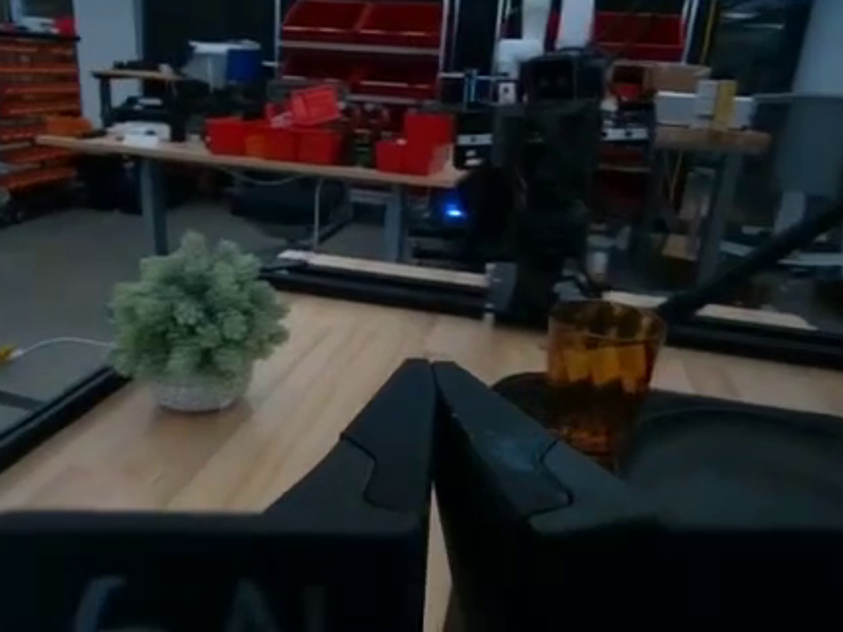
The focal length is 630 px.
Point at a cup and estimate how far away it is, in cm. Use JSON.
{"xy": [586, 420], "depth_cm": 48.8}
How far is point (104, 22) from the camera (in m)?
4.650
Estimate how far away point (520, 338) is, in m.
0.737
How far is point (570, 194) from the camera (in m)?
0.702
